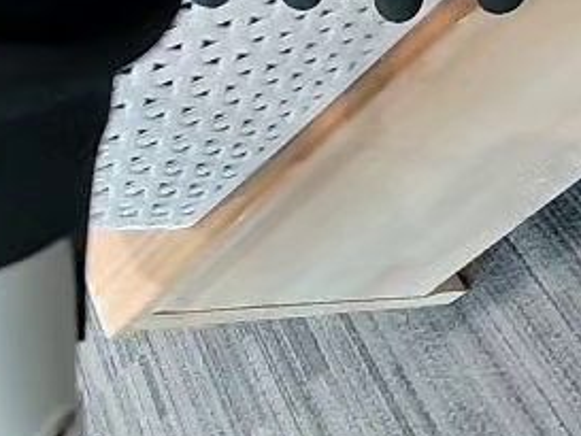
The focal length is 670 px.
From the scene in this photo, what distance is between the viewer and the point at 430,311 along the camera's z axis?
674 mm

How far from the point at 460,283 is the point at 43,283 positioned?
24.19 inches

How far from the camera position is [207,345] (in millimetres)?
831

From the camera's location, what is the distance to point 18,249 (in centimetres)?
6.5

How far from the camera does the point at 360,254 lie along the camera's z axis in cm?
44.0

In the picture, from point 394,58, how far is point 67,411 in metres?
0.216

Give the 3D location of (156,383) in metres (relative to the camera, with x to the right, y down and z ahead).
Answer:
(-0.163, 0.202, 0.869)

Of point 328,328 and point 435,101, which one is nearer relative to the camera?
point 435,101

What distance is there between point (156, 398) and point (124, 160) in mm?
669

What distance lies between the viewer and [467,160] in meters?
0.390

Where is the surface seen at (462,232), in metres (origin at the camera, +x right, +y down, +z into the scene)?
(0.135, 0.011, 0.516)

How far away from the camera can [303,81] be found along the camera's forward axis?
25.4 cm

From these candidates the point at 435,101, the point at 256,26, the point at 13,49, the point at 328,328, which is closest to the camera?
the point at 13,49

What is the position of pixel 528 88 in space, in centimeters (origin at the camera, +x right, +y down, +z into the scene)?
(12.6, -6.9, 34.2)

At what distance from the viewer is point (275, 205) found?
319 mm

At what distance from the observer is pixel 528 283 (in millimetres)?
617

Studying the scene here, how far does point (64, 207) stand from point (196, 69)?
16.5cm

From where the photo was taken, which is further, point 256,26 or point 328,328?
point 328,328

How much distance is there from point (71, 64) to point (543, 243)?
610mm

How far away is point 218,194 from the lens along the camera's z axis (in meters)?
0.298

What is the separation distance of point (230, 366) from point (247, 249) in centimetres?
49.5

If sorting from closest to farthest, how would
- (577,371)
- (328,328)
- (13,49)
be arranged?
(13,49), (577,371), (328,328)
